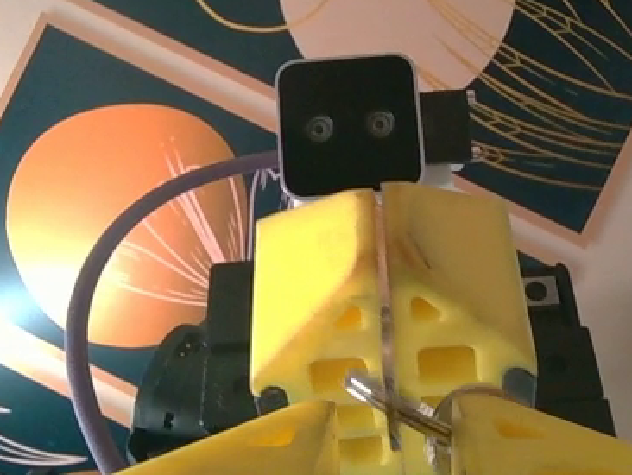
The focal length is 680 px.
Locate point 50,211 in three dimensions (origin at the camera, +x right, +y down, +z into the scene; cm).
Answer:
(-28.1, -2.9, 75.3)

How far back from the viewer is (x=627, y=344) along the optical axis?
0.685m

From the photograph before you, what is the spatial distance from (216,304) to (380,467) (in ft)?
0.236

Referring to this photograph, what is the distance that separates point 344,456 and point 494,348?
0.132 ft

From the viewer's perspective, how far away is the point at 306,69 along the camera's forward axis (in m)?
0.200

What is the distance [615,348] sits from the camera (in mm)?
688

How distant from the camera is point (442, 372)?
0.120 metres

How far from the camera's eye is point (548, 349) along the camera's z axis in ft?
0.575

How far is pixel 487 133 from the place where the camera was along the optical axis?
0.695 meters

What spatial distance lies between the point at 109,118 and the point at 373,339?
683mm

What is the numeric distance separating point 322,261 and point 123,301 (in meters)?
0.675

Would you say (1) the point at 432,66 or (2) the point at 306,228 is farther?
(1) the point at 432,66

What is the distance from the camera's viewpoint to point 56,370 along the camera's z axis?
0.763m

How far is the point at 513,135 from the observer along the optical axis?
2.270 feet

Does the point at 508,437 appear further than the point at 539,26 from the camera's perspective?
No

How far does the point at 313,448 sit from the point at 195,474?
1.3 cm

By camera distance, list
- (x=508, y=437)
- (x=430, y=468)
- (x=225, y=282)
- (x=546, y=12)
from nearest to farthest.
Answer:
1. (x=508, y=437)
2. (x=430, y=468)
3. (x=225, y=282)
4. (x=546, y=12)

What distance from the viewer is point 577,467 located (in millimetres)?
70

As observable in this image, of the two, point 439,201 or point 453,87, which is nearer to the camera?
point 439,201

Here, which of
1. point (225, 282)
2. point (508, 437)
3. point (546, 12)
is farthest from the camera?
point (546, 12)

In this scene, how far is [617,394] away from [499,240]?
652 mm

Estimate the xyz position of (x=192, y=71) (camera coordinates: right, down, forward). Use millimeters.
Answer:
(-130, -177, 727)

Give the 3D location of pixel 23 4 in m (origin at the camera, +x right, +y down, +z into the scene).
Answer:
(-0.314, -0.252, 0.743)
